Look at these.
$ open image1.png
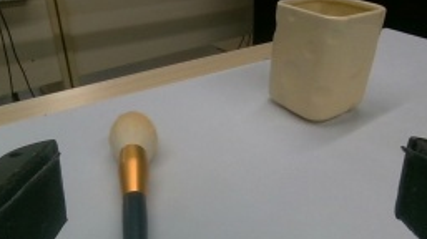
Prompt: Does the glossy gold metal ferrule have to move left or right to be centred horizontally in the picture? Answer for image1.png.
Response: right

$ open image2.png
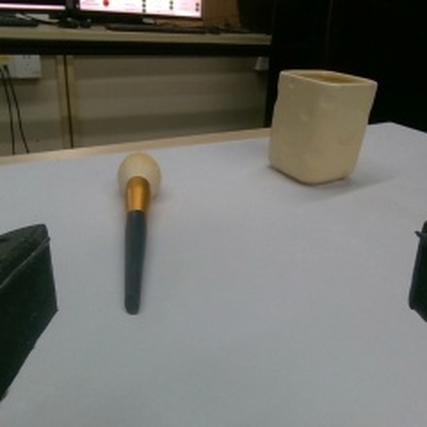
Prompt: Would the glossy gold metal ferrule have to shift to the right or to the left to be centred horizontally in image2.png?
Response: right

